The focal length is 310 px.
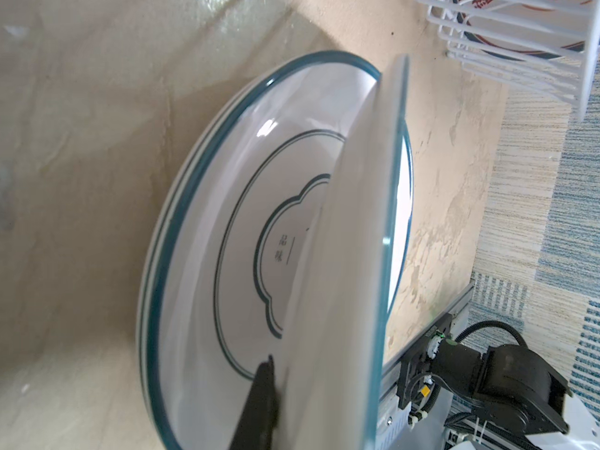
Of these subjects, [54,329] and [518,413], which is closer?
[54,329]

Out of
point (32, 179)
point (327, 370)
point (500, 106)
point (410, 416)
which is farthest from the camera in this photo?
point (500, 106)

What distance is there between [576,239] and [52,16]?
2.598 feet

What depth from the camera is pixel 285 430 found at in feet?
0.230

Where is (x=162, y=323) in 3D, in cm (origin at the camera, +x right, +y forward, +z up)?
(-4.3, 9.8, -2.8)

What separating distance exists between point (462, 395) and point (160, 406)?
1.422 feet

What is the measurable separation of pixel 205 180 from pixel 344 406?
0.225 ft

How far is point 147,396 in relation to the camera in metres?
0.101

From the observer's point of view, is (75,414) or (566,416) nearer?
(75,414)

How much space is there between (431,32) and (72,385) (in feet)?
1.093

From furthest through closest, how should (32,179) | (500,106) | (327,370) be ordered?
(500,106)
(32,179)
(327,370)

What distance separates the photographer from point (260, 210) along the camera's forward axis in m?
0.142

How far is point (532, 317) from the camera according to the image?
65.9cm

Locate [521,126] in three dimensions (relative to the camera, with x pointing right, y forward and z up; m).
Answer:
(0.457, 0.644, 0.192)

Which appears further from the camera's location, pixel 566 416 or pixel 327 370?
pixel 566 416

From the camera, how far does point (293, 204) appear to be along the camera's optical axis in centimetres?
15.8

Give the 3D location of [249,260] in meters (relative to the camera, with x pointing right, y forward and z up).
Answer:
(-0.024, 0.144, -0.015)

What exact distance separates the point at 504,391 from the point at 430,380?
0.119 meters

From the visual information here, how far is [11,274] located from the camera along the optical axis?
9.0 centimetres

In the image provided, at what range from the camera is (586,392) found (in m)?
0.617

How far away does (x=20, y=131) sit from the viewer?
83mm

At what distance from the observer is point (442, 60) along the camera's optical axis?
30.9cm

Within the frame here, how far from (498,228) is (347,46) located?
64.7cm
